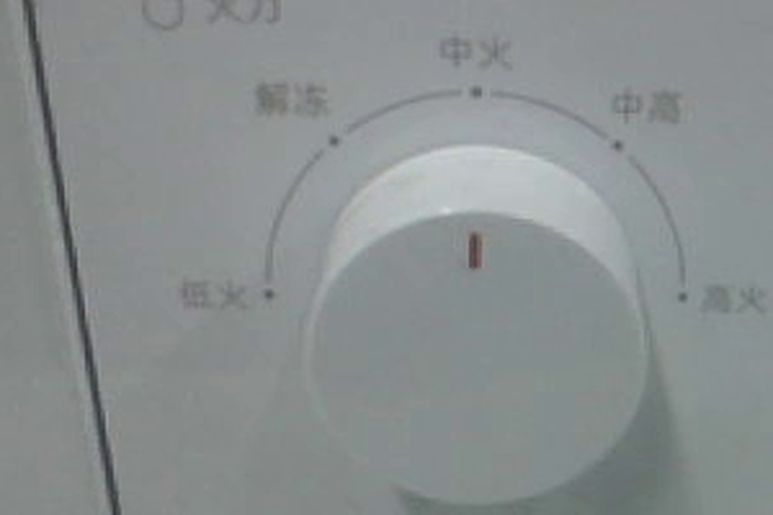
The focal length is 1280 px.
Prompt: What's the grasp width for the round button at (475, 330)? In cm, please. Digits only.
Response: 3.4

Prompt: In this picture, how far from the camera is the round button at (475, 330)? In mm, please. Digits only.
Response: 133

